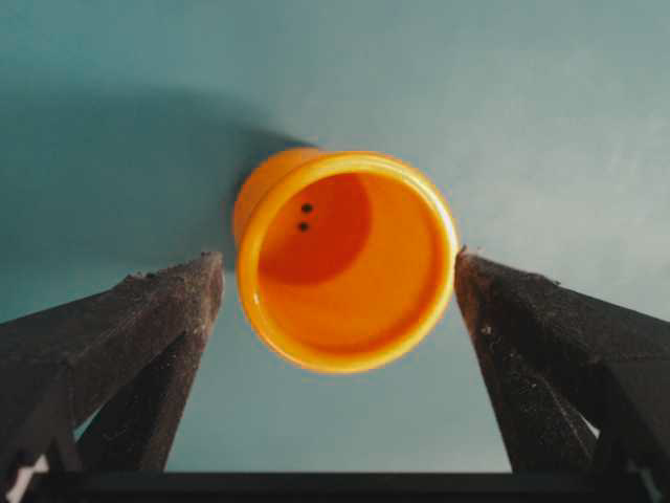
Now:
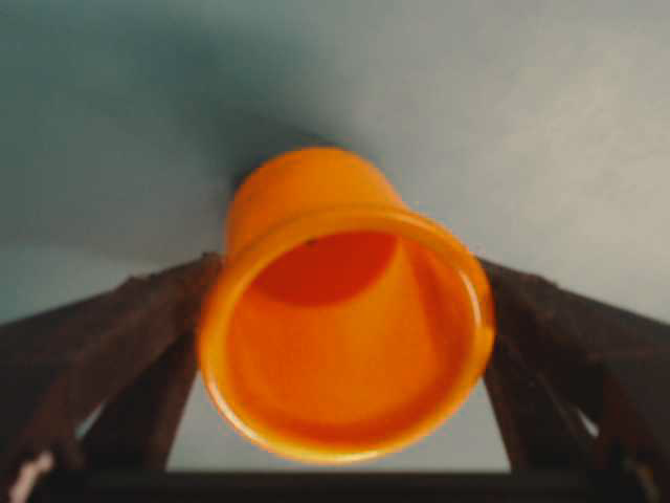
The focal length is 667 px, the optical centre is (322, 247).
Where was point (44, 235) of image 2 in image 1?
[83, 258]
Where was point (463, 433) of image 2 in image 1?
[449, 396]
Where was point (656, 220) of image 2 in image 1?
[566, 187]
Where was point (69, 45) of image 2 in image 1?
[94, 102]
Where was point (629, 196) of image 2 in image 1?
[540, 170]
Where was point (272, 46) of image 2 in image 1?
[248, 85]
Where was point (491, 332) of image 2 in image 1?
moved
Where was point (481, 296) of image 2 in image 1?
moved
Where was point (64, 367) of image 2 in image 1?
on the gripper
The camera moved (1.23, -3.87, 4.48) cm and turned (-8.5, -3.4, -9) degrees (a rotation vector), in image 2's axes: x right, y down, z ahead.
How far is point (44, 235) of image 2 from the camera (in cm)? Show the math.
Match in image 1: (83, 258)
Lens distortion: small
With the camera's turn undone = (83, 258) rotated by (8.5, 3.4, 9) degrees = (133, 125)
Disparity in y = 125 - 235 = -110 px
Pixels from centre = 125 - 247 = -122 px
Depth = (focal length * move down - pixels from centre * move ahead) / disparity = (667 * (-3.87) - (-122) * 4.48) / (-110) = (-2581.29 - (-546.56)) / (-110) = -2034.73 / (-110) = 18.5 cm
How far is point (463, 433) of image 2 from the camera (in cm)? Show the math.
Match in image 1: (449, 396)
Lens distortion: small
With the camera's turn undone = (449, 396) rotated by (8.5, 3.4, 9) degrees = (470, 317)
Disparity in y = 317 - 433 = -116 px
Pixels from centre = 317 - 247 = 70 px
Depth = (focal length * move down - pixels from centre * move ahead) / disparity = (667 * (-3.87) - 70 * 4.48) / (-116) = (-2581.29 - 313.6) / (-116) = -2894.89 / (-116) = 25.0 cm
